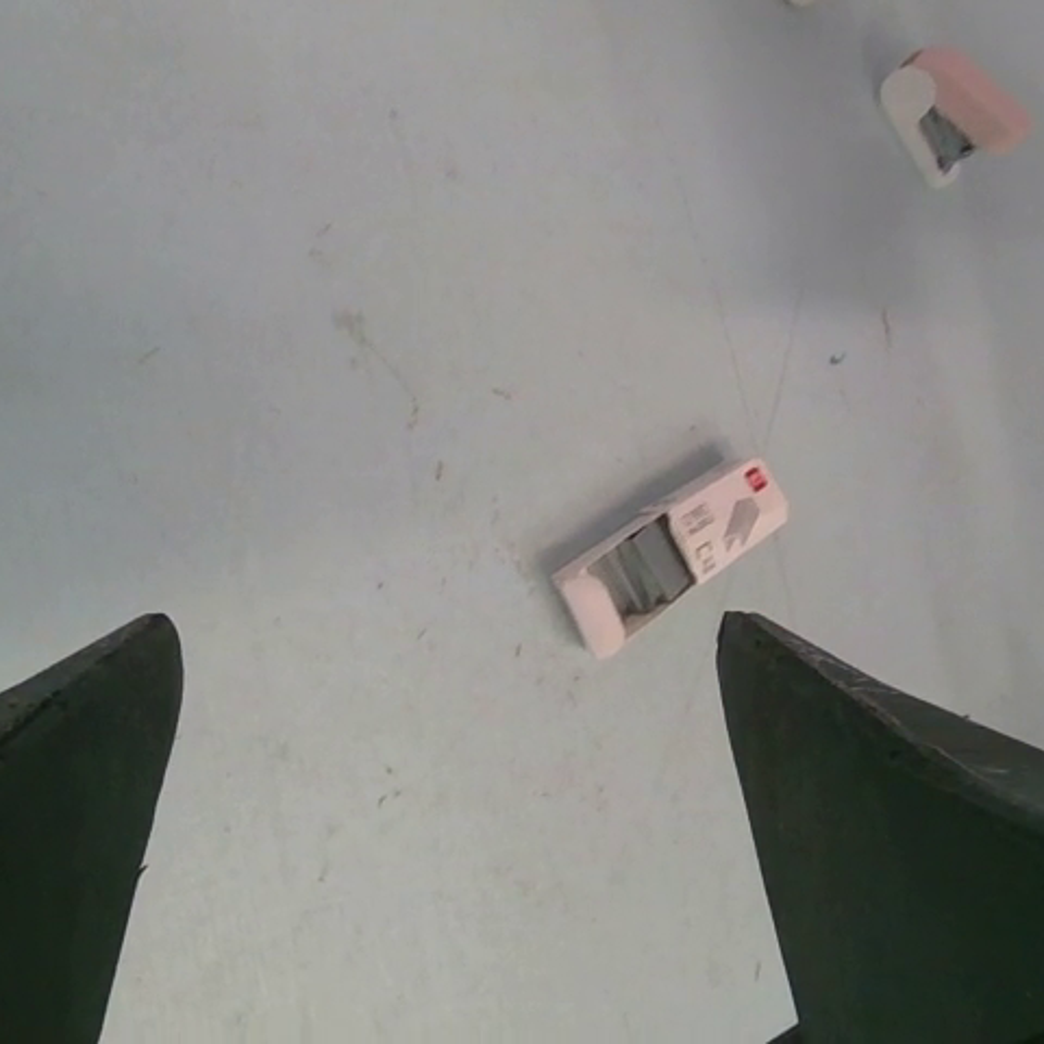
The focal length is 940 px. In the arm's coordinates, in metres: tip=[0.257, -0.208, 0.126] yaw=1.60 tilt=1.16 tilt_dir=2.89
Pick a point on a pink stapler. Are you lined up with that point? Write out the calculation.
Pink stapler: pixel (955, 114)
Going straight down, the gripper lands at: (210, 668)
Gap right in the image ≈ 0.341 m
Gap up in the image ≈ 0.269 m
Image right, in the arm's axes = (cos(yaw), sin(yaw)) = (cos(1.60), sin(1.60)) = (-0.029, 1.000)
Image up, in the arm's axes = (-sin(yaw), cos(yaw)) = (-1.000, -0.029)
Move = gap right × image right + gap up × image up = 0.341 × (-0.029, 1.000) + 0.269 × (-1.000, -0.029) = (-0.279, 0.333) m
New position = tip + move = (0.257, -0.208) + (-0.279, 0.333) = (-0.022, 0.125) m
Length of the move = √((-0.279)² + 0.333²) = 0.434 m
Lined up (within 0.02 m)? 0.434 ≥ 0.02, so no
